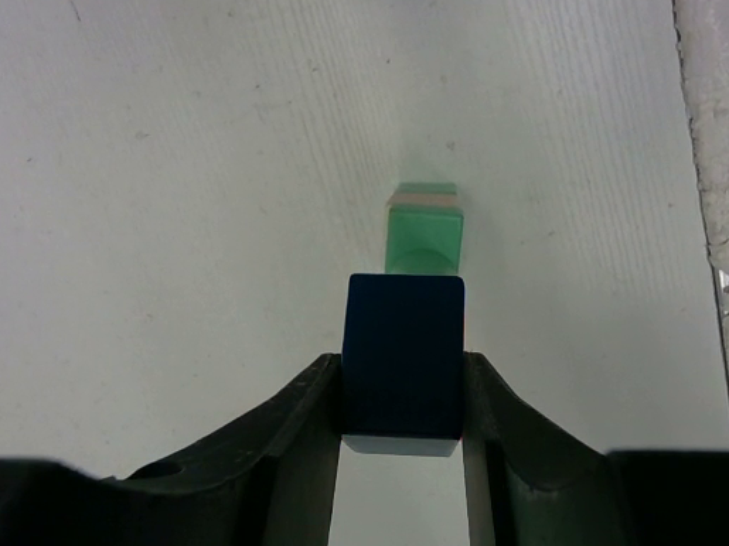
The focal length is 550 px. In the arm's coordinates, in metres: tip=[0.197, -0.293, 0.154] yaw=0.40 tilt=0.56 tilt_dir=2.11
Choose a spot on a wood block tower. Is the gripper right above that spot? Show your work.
Wood block tower: pixel (425, 235)
Spot straight below the gripper: (396, 393)
Error right in the image ≈ 0.002 m
Error up in the image ≈ 0.030 m
Image right, in the arm's axes = (cos(yaw), sin(yaw)) = (cos(0.40), sin(0.40)) = (0.921, 0.389)
Image up, in the arm's axes = (-sin(yaw), cos(yaw)) = (-0.389, 0.921)
Move = error right × image right + error up × image up = 0.002 × (0.921, 0.389) + 0.030 × (-0.389, 0.921) = (-0.010, 0.028) m
Goal = tip + move = (0.197, -0.293) + (-0.010, 0.028) = (0.187, -0.265) m
Length of the move = √((-0.010)² + 0.028²) = 0.030 m
Lined up (within 0.02 m)? 0.030 ≥ 0.02, so no
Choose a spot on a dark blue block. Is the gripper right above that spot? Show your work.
Dark blue block: pixel (405, 348)
Spot straight below the gripper: (396, 393)
Error right in the image ≈ 0.003 m
Error up in the image ≈ 0.015 m
Image right, in the arm's axes = (cos(yaw), sin(yaw)) = (cos(0.40), sin(0.40)) = (0.921, 0.389)
Image up, in the arm's axes = (-sin(yaw), cos(yaw)) = (-0.389, 0.921)
Move = error right × image right + error up × image up = 0.003 × (0.921, 0.389) + 0.015 × (-0.389, 0.921) = (-0.003, 0.015) m
Goal = tip + move = (0.197, -0.293) + (-0.003, 0.015) = (0.194, -0.278) m
Length of the move = √((-0.003)² + 0.015²) = 0.015 m
Lined up (within 0.02 m)? 0.015 < 0.02, so yes
